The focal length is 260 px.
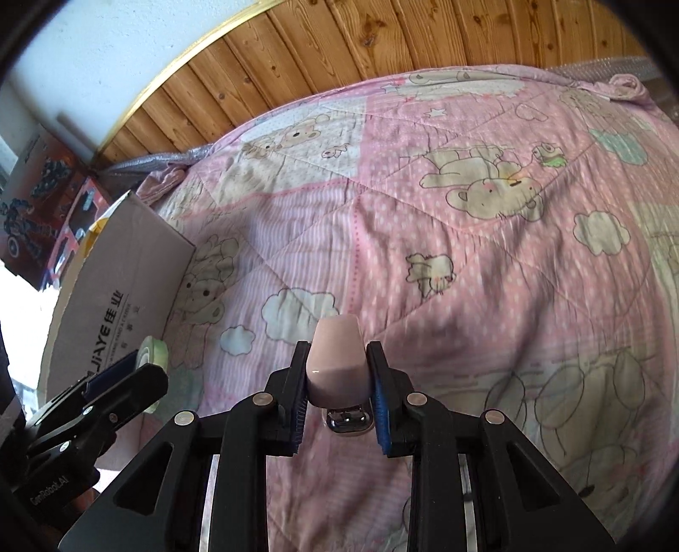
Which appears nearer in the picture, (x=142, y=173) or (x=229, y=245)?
(x=229, y=245)

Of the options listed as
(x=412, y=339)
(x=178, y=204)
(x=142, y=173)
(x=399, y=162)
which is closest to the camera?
(x=412, y=339)

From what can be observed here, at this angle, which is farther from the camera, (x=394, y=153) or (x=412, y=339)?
(x=394, y=153)

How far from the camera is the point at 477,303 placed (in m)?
0.14

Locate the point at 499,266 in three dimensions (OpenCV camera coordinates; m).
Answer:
(0.106, -0.010, 0.146)

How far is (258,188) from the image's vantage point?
0.31 meters

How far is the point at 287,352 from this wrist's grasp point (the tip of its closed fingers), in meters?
0.06

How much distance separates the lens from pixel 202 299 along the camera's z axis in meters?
0.25

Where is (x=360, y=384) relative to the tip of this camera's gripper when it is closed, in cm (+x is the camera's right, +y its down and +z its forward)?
(0.8, 0.1, -4.0)

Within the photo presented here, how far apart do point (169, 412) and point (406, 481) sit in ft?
0.73

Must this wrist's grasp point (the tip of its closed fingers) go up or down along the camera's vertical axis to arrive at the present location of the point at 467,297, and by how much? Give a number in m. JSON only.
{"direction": "up", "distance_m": 0.027}

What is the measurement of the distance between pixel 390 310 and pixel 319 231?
0.10 metres

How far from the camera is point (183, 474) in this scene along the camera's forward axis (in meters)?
0.04

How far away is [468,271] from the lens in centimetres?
15.4

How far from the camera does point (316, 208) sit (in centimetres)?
24.3

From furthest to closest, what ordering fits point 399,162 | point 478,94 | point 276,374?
point 478,94
point 399,162
point 276,374

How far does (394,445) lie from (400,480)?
0.08 metres

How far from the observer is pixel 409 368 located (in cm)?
14.4

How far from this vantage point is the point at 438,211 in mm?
189

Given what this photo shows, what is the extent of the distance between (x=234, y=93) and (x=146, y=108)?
0.785ft

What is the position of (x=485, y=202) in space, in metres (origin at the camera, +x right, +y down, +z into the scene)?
(0.117, -0.062, 0.174)

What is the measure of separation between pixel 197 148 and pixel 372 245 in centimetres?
53.2

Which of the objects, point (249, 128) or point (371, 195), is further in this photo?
point (249, 128)

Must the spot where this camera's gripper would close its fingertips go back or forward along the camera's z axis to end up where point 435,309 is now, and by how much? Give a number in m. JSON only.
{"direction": "forward", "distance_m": 0.025}

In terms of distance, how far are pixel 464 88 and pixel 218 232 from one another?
0.40 meters

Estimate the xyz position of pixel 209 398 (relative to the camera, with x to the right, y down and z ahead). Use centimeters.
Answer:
(-10.8, 9.9, 18.7)

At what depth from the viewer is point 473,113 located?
235 millimetres
